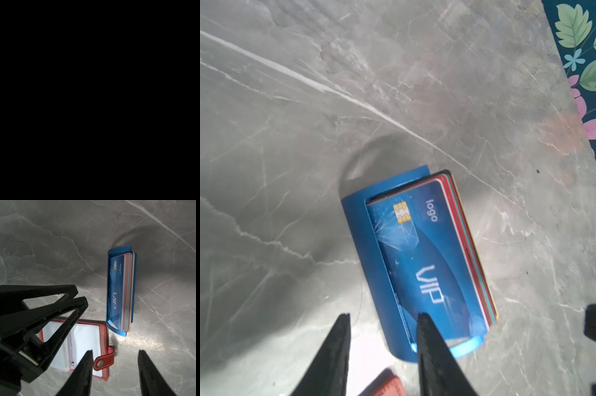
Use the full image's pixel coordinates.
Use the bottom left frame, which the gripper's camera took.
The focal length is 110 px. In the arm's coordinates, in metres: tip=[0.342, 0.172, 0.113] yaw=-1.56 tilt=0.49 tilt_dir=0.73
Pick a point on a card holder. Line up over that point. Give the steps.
Card holder: pixel (87, 337)
Where the gripper would land: (127, 328)
Offset right in the picture ≈ -0.088 m
Offset up in the picture ≈ -0.045 m
Picture right, in the arm's axes = (cos(yaw), sin(yaw)) = (cos(-1.56), sin(-1.56)) = (0.011, -1.000)
Picture up, in the arm's axes = (-sin(yaw), cos(yaw)) = (1.000, 0.011)
Move = offset right * picture right + offset up * picture up = -0.088 * (0.011, -1.000) + (-0.045) * (1.000, 0.011) = (-0.046, 0.088) m
New position = tip + move = (0.342, 0.172) + (-0.046, 0.088) = (0.296, 0.260) m
Length of the move = sqrt((-0.046)^2 + 0.088^2) = 0.099 m
Lined up to begin with (within 0.02 m)? 0.099 >= 0.02, so no
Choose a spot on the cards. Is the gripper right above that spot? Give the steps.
Cards: pixel (117, 288)
Where the gripper would land: (127, 328)
Offset right in the picture ≈ -0.014 m
Offset up in the picture ≈ 0.048 m
Picture right, in the arm's axes = (cos(yaw), sin(yaw)) = (cos(-1.56), sin(-1.56)) = (0.011, -1.000)
Picture up, in the arm's axes = (-sin(yaw), cos(yaw)) = (1.000, 0.011)
Move = offset right * picture right + offset up * picture up = -0.014 * (0.011, -1.000) + 0.048 * (1.000, 0.011) = (0.048, 0.015) m
New position = tip + move = (0.342, 0.172) + (0.048, 0.015) = (0.390, 0.187) m
Length of the move = sqrt(0.048^2 + 0.015^2) = 0.050 m
Lined up (within 0.02 m)? 0.050 >= 0.02, so no
